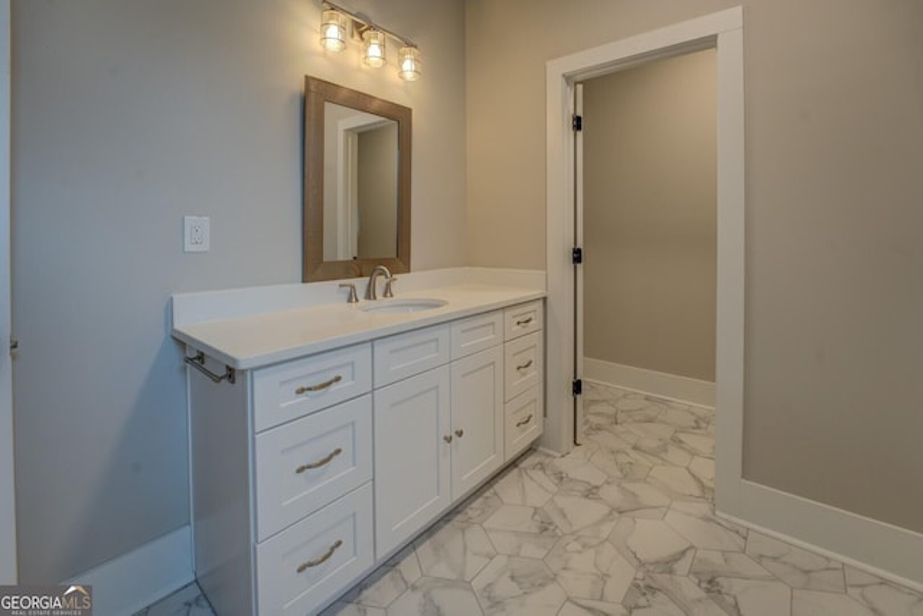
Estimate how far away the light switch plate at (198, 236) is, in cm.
157.2
